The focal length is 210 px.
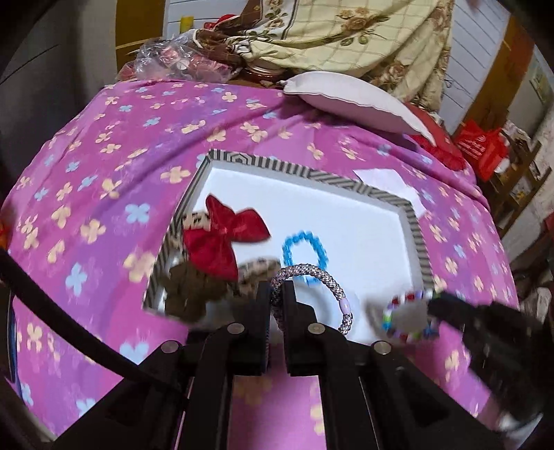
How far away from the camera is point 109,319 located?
0.161 metres

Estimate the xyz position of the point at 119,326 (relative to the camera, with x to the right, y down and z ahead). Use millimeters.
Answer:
(-166, 99, 162)

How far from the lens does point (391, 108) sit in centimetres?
39.1

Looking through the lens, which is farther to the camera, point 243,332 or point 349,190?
point 349,190

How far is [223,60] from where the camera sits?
21.96 inches

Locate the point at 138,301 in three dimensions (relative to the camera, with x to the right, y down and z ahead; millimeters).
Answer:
(-148, 73, 183)

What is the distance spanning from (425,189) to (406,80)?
2.180 feet

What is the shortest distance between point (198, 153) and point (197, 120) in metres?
0.112

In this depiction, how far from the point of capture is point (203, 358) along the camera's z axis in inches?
2.37

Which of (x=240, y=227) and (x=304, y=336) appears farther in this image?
(x=240, y=227)

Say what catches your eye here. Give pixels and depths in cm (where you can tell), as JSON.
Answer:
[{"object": "striped-rim tray", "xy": [417, 235], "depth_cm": 27.7}, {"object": "woven lilac bracelet", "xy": [313, 293]}]

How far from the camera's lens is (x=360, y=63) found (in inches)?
21.60

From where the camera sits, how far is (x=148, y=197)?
0.837 ft

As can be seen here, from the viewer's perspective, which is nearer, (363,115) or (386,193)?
(386,193)

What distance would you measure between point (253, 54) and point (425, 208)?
0.714 m

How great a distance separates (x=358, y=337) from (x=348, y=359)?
180 mm

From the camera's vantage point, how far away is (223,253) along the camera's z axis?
0.194 m

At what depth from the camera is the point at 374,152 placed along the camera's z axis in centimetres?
44.2
